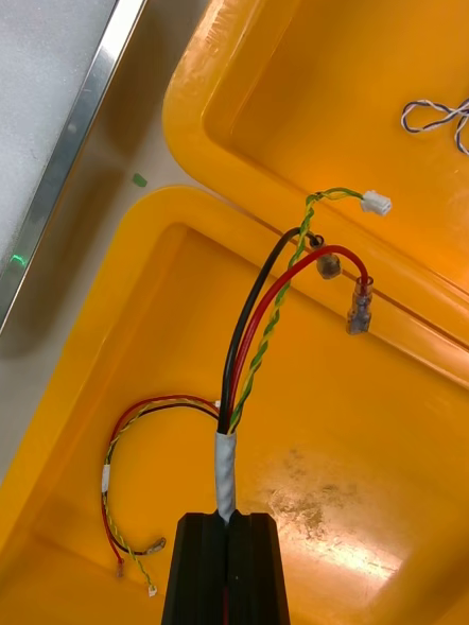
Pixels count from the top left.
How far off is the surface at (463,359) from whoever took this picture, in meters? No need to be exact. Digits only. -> 0.18
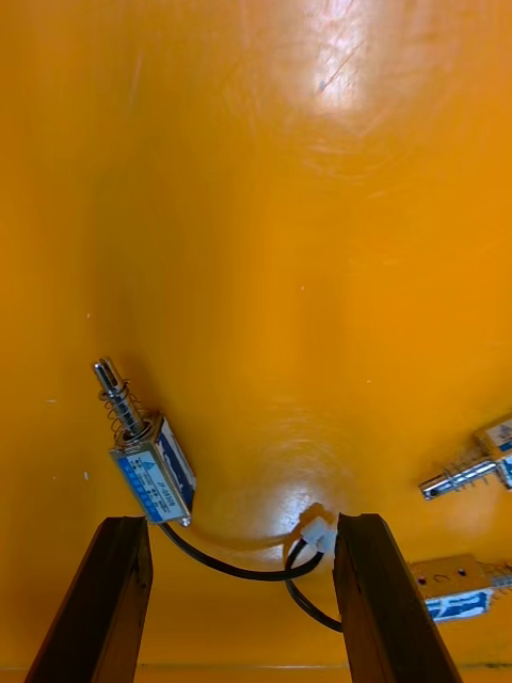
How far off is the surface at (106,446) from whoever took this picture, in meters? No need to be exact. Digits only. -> 0.13
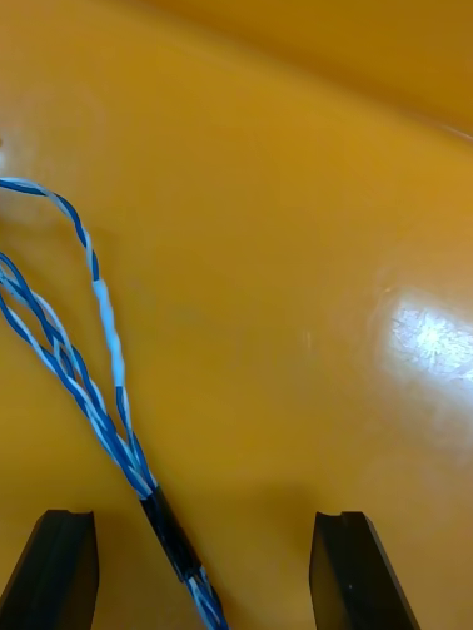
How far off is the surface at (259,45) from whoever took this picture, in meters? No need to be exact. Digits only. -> 0.11
